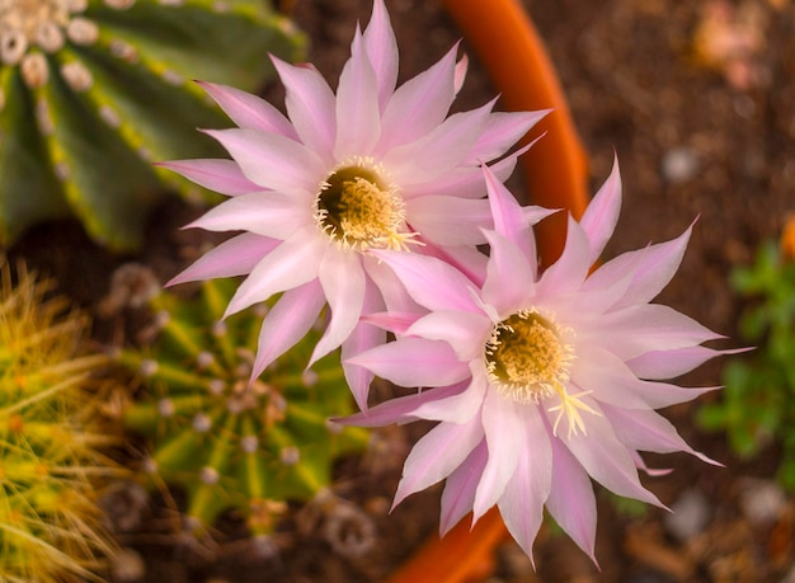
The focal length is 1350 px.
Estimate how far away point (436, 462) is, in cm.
31.9
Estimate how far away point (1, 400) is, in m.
0.410
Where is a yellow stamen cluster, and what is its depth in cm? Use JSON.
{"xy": [535, 365], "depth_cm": 34.2}
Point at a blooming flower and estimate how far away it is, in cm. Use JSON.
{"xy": [539, 372], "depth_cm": 34.1}
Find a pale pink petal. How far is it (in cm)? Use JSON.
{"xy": [528, 484], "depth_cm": 32.9}
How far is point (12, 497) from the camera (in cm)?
40.2
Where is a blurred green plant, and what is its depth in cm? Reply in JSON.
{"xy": [233, 414], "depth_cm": 40.2}
